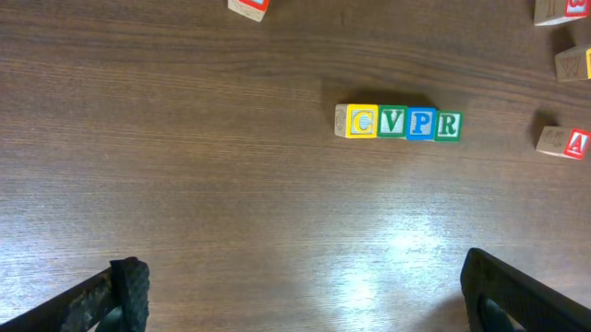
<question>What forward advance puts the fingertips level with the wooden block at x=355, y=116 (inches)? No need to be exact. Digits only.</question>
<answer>7</answer>
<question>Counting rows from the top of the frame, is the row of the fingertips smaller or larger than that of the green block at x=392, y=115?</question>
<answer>larger</answer>
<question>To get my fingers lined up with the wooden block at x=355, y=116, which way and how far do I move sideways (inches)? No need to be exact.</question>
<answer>2 right</answer>
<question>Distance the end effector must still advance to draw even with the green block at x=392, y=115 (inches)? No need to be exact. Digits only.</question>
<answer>8</answer>
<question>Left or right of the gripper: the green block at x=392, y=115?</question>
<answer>right</answer>
